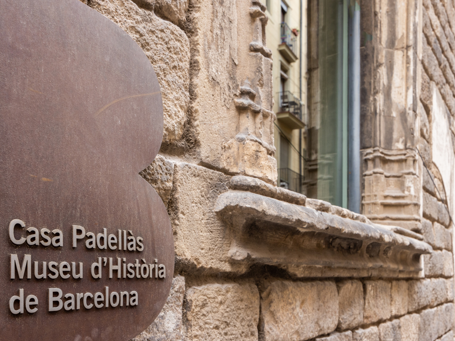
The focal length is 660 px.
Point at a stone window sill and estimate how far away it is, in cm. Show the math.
Location: (312, 234)
Edge pixels: (215, 209), (421, 261)
Size in pixels = √((421 − 215)² + (261 − 209)²) = 212 px
Physical size ≈ 99.8 cm
Depth = focal length × physical size / size in pixels = 660 × 99.8 / 212 = 310.7 cm
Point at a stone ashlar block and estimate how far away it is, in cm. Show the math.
Location: (199, 218)
Edge pixels: (192, 164), (204, 268)
Size in pixels = √((204 − 192)² + (268 − 164)²) = 105 px
Physical size ≈ 40.0 cm
Depth = focal length × physical size / size in pixels = 660 × 40.0 / 105 = 251.4 cm
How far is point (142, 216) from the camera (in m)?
2.143
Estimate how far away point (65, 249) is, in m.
1.881
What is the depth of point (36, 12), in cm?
187.9
